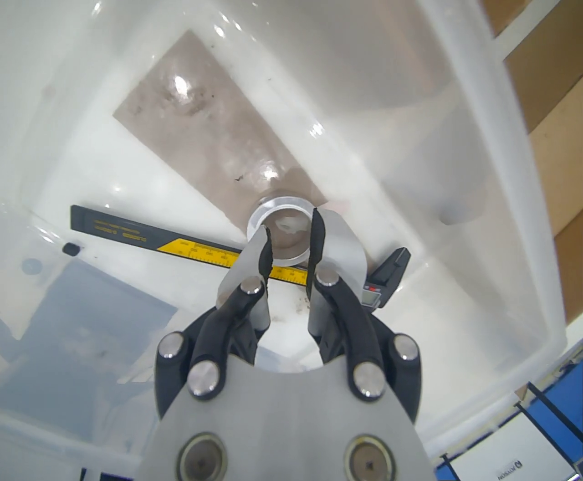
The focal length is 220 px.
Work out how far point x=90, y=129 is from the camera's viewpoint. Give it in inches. 4.3 in
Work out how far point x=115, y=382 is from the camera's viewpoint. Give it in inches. 4.3 in
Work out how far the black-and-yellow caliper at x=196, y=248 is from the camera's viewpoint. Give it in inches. 5.6 in
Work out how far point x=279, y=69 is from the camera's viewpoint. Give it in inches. 4.4 in
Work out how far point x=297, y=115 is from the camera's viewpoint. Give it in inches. 4.8 in
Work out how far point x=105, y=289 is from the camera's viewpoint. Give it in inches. 5.6 in
